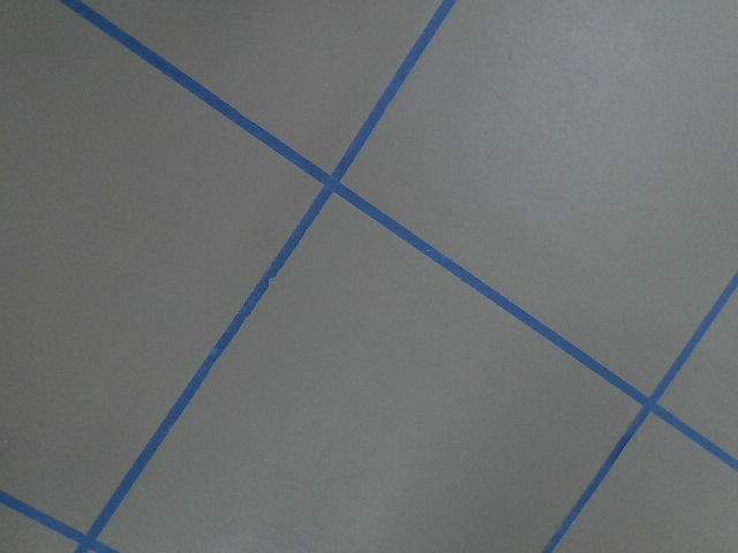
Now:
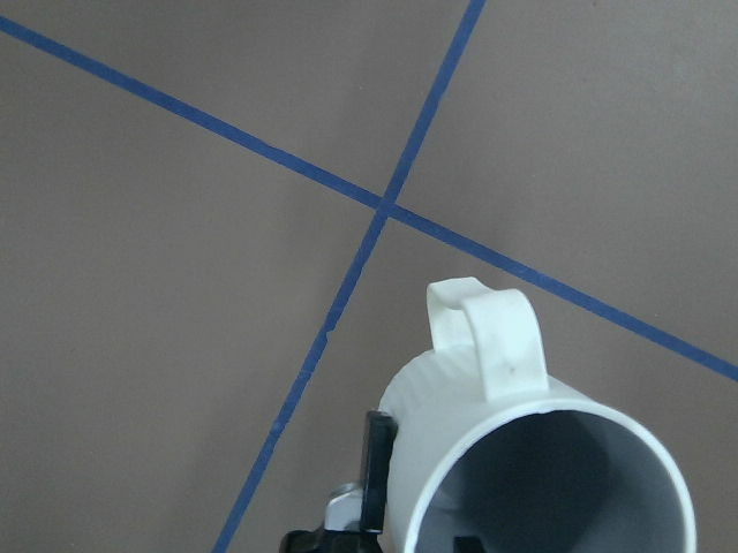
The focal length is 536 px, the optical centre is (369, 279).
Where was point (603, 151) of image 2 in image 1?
[499, 169]
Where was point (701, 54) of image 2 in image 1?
[576, 112]
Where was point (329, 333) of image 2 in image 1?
[271, 279]
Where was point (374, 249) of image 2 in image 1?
[317, 216]
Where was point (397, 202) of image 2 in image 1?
[342, 181]
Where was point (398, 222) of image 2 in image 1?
[340, 198]
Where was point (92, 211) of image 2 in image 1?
[74, 144]
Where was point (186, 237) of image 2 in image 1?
[158, 181]
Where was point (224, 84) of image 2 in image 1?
[212, 58]
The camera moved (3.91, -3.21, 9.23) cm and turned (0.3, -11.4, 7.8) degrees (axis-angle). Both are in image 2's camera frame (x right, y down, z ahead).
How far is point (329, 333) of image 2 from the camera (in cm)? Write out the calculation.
Match in image 1: (271, 279)
Lens distortion: small
Corrected for the turn = (271, 279) rotated by (-0.3, 11.4, -7.8) degrees = (379, 288)
Shift in x = 379 - 329 = 50 px
Pixels from centre = 379 - 369 = 10 px
Depth = (focal length * move right - pixels from centre * move ahead) / shift = (536 * 3.91 - 10 * 9.23) / 50 = (2095.76 - 92.3) / 50 = 2003.46 / 50 = 40.1 cm
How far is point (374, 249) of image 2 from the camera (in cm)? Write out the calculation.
Match in image 1: (317, 216)
Lens distortion: small
Corrected for the turn = (317, 216) rotated by (-0.3, 11.4, -7.8) degrees = (416, 219)
Shift in x = 416 - 374 = 42 px
Pixels from centre = 416 - 369 = 47 px
Depth = (focal length * move right - pixels from centre * move ahead) / shift = (536 * 3.91 - 47 * 9.23) / 42 = (2095.76 - 433.81) / 42 = 1661.95 / 42 = 39.6 cm
